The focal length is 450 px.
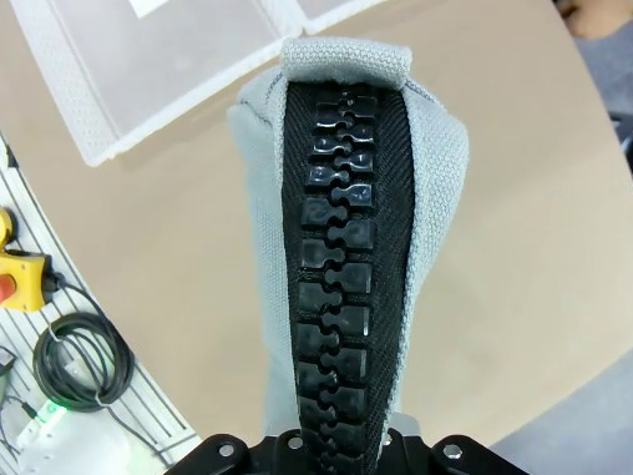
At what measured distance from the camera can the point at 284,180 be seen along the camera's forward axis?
88 mm

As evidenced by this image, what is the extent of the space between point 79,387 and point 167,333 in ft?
0.865

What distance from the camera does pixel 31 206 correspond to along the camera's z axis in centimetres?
56.3

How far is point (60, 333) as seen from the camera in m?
0.574

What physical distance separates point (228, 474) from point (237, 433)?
1.389 ft

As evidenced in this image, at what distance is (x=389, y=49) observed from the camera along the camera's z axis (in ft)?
0.309

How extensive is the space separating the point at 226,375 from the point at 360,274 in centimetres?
42.7

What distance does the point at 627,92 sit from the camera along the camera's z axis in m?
1.304

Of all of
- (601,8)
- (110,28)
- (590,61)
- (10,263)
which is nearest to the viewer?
(110,28)

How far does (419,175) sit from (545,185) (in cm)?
42.3

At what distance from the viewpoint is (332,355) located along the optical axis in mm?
84

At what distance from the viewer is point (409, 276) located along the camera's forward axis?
3.47 inches

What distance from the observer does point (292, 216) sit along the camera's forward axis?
0.086m

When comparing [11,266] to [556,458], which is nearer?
[11,266]

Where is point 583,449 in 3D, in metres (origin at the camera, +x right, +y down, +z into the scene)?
(1.136, 0.896, 1.547)

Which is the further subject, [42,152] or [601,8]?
[601,8]

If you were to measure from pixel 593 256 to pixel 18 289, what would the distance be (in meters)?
0.736

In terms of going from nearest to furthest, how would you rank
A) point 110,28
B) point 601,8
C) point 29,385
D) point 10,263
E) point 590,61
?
point 110,28, point 601,8, point 10,263, point 29,385, point 590,61

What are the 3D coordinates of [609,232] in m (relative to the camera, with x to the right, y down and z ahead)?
(0.345, -0.010, 0.458)

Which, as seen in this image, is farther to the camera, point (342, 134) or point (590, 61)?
point (590, 61)

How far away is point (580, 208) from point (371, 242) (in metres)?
0.468

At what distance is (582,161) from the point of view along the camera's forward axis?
442 mm

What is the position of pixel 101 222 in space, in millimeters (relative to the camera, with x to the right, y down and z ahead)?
(-224, -18, 438)
